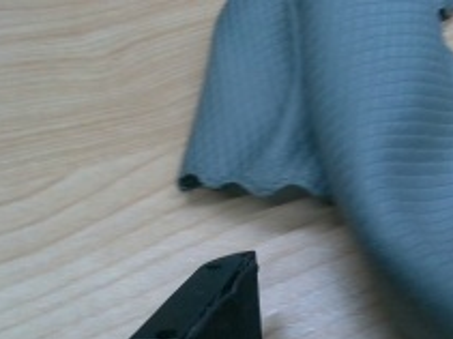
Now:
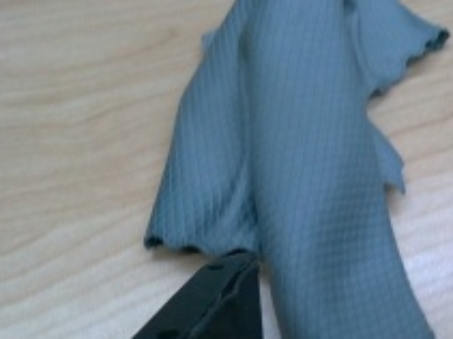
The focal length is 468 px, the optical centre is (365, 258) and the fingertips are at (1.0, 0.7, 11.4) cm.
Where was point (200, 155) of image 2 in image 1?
[241, 80]
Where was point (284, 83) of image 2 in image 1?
out of view
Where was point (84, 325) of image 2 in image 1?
[110, 279]
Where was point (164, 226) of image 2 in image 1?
[200, 162]
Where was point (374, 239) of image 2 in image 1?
out of view
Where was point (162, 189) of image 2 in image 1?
[196, 122]
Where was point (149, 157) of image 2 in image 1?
[181, 91]
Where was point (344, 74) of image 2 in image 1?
out of view
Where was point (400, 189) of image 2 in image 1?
out of view
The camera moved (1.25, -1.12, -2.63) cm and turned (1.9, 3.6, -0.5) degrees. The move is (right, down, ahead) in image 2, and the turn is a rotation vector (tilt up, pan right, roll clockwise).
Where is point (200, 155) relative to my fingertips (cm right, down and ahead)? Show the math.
In image 1: (241, 80)
Lens distortion: small
With the camera's turn undone = (241, 80) rotated by (-1.9, -3.6, 0.5) degrees = (212, 93)
Disparity in y = 93 - 155 = -62 px
Pixels from centre = 93 - 258 = -165 px
Depth = (focal length * move down - pixels from centre * move ahead) / disparity = (468 * (-1.12) - (-165) * (-2.63)) / (-62) = (-524.16 - 433.95) / (-62) = -958.11 / (-62) = 15.5 cm
Right of the camera = (x - centre x) * depth / focal length = (200 - 365) * 15.5 / 468 = -5.5 cm
Down from the camera = (y - centre y) * depth / focal length = (155 - 258) * 15.5 / 468 = -3.4 cm
From the fingertips = (right, down, depth) - fingertips = (-5.5, -3.4, 15.5) - (1.0, 0.7, 11.4) = (-6.5, -4.1, 4.1) cm
Would closing now pinch that exact spot? no
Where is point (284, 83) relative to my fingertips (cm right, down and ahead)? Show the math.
In image 1: out of view, so can't triangulate
Depth: about 15.3 cm
Right of the camera = (x - centre x) * depth / focal length = (284 - 365) * 15.3 / 468 = -2.6 cm
Down from the camera = (y - centre y) * depth / focal length = (83 - 258) * 15.3 / 468 = -5.7 cm
From the fingertips = (right, down, depth) - fingertips = (-2.6, -5.7, 15.3) - (1.0, 0.7, 11.4) = (-3.6, -6.4, 3.9) cm
Would closing now pinch that exact spot? no
